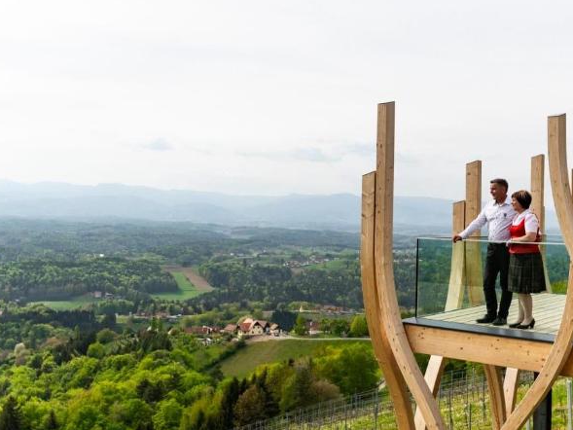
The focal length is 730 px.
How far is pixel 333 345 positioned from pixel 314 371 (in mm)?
6584

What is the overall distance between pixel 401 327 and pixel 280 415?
160ft

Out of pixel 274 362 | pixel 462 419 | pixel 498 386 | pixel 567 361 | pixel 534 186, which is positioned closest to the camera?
pixel 567 361

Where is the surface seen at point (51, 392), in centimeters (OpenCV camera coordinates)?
(-2345, 1770, 7222)

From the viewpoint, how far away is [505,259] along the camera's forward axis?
668 centimetres

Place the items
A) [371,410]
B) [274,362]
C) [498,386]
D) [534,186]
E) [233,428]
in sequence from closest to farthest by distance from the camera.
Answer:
1. [534,186]
2. [498,386]
3. [371,410]
4. [233,428]
5. [274,362]

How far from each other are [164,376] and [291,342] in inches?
564

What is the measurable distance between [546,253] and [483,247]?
1.98 ft

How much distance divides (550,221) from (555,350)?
107 inches

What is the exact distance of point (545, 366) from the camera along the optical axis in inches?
237

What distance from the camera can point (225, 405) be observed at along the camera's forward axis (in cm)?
5681

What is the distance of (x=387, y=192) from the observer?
6617 millimetres

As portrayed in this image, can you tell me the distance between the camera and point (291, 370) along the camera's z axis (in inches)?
2314

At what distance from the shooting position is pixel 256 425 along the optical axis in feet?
162

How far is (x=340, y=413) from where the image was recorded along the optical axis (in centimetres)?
3223

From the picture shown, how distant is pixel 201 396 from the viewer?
6301cm

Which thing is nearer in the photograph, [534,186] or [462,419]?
[534,186]

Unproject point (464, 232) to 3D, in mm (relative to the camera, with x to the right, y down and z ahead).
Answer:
(1736, 177, 7088)

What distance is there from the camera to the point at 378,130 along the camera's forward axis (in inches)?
261

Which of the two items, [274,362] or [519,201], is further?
[274,362]

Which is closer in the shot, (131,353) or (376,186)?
(376,186)

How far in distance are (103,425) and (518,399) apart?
156 feet

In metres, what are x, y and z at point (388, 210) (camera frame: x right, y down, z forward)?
(0.94, -0.04, 6.68)
